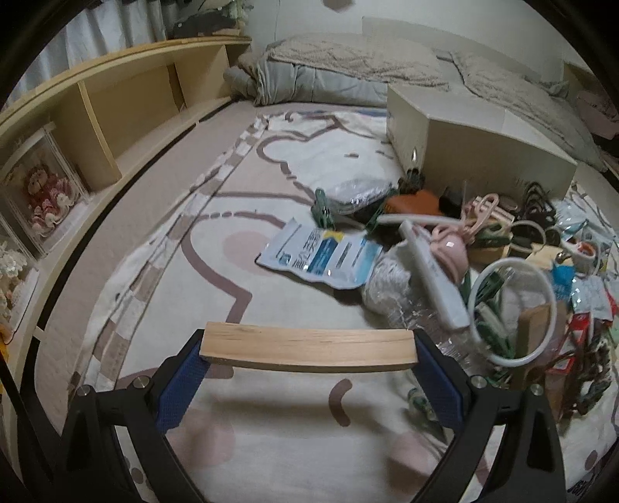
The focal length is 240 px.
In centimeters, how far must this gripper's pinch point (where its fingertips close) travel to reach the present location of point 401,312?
6.3

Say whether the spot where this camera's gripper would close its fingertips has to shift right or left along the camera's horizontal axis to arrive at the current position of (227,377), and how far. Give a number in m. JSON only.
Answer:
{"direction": "left", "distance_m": 0.053}

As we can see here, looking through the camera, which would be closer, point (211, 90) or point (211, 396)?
point (211, 396)

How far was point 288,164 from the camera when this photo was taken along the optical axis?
33.6 cm

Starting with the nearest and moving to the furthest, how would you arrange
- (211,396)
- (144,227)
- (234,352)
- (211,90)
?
(234,352) → (211,396) → (144,227) → (211,90)

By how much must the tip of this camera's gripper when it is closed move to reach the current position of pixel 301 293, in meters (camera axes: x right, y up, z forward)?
(-0.004, 0.012, 0.057)

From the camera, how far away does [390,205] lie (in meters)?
0.204

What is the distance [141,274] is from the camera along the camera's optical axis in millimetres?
186

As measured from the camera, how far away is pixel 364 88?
2.023 ft

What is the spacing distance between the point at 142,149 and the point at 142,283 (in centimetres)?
50.4

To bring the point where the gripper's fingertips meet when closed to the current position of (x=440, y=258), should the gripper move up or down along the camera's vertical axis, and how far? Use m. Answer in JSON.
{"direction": "up", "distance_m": 0.040}

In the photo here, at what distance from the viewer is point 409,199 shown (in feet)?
0.695

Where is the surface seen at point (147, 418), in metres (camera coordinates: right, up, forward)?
(-0.048, -0.046, 0.048)

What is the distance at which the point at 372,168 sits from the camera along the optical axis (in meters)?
0.336

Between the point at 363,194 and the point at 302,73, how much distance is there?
26.45 inches

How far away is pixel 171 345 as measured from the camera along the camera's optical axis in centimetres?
14.9

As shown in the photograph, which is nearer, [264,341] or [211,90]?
[264,341]

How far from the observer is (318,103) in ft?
2.177

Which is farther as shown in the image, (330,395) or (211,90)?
(211,90)

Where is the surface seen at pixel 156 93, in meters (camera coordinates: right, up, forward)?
(-0.586, 0.670, 0.600)

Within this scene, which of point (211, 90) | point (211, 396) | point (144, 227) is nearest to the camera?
point (211, 396)

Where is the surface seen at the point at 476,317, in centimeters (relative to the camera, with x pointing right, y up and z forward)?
(12.1, -3.8, 13.6)

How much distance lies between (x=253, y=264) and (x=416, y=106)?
0.272 m

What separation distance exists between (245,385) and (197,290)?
3.51 inches

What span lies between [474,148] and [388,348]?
26.3 centimetres

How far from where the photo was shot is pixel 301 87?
625 mm

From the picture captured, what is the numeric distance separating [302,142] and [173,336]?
38.5cm
